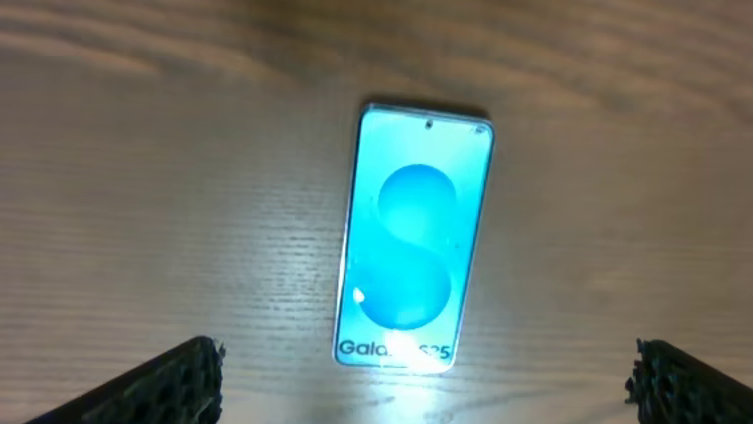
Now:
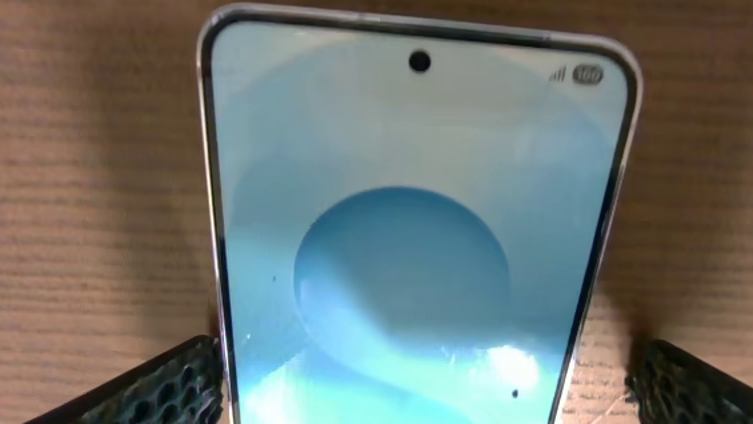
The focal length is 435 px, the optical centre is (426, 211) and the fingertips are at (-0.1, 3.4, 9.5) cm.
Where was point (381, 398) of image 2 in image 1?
[405, 248]
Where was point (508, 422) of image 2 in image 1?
[453, 258]
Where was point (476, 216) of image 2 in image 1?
[445, 174]
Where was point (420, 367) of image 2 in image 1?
[420, 235]
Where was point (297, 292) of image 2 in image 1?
[378, 203]
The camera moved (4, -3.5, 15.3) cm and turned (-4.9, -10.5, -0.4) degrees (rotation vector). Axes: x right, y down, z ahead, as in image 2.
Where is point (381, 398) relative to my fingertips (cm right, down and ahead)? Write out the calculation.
Same point in image 1: (405, 248)
Lens distortion: small
With the camera's turn undone = (405, 248) rotated by (4.9, 10.5, 0.4) degrees = (485, 211)
Disparity in y = 211 − 398 = -187 px
Pixels from centre = 211 − 211 = 0 px
Depth = (focal length × move down − pixels from centre × move ahead) / disparity = (435 × (-3.5) − 0 × 15.3) / (-187) = (-1522.5 − 0) / (-187) = -1522.5 / (-187) = 8.1 cm
Right of the camera = (x − centre x) × depth / focal length = (381 − 426) × 8.1 / 435 = -0.8 cm
Down from the camera = (y − centre y) × depth / focal length = (398 − 211) × 8.1 / 435 = 3.5 cm
From the fingertips = (right, down, depth) − fingertips = (-0.8, 3.5, 8.1) − (-0.1, 3.4, 9.5) = (-0.7, 0.1, -1.4) cm
If I closed now, would that point be between the fingertips? yes
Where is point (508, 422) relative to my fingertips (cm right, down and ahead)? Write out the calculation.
Same point in image 1: (453, 258)
Lens distortion: small
With the camera's turn undone = (453, 258) rotated by (4.9, 10.5, 0.4) degrees = (534, 222)
Disparity in y = 222 − 422 = -200 px
Pixels from centre = 222 − 211 = 11 px
Depth = (focal length × move down − pixels from centre × move ahead) / disparity = (435 × (-3.5) − 11 × 15.3) / (-200) = (-1522.5 − 168.3) / (-200) = -1690.8 / (-200) = 8.5 cm
Right of the camera = (x − centre x) × depth / focal length = (508 − 426) × 8.5 / 435 = 1.6 cm
Down from the camera = (y − centre y) × depth / focal length = (422 − 211) × 8.5 / 435 = 4.1 cm
From the fingertips = (right, down, depth) − fingertips = (1.6, 4.1, 8.5) − (-0.1, 3.4, 9.5) = (1.7, 0.7, -1.0) cm
If I closed now, would that point be between the fingertips? yes
